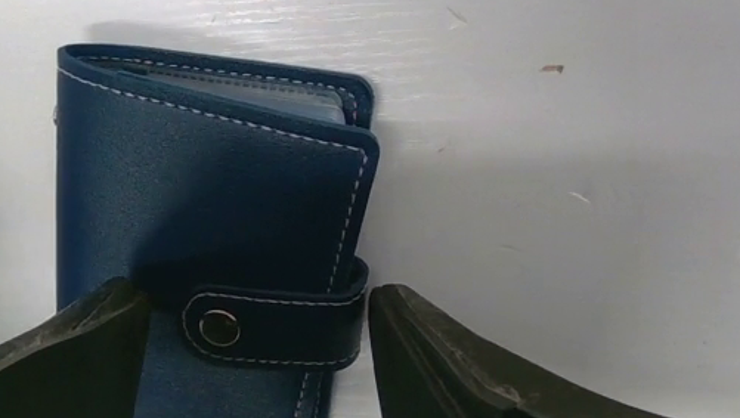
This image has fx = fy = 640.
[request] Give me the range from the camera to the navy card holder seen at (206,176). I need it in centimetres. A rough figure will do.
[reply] 13 centimetres.
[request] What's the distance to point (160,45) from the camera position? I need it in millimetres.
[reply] 146 millimetres.
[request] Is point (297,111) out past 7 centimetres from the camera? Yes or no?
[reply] Yes.
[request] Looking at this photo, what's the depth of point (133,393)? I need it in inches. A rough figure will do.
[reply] 5 inches.
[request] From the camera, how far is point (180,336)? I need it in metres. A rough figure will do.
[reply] 0.15 metres.
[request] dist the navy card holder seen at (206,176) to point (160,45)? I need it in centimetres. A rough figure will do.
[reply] 4 centimetres.
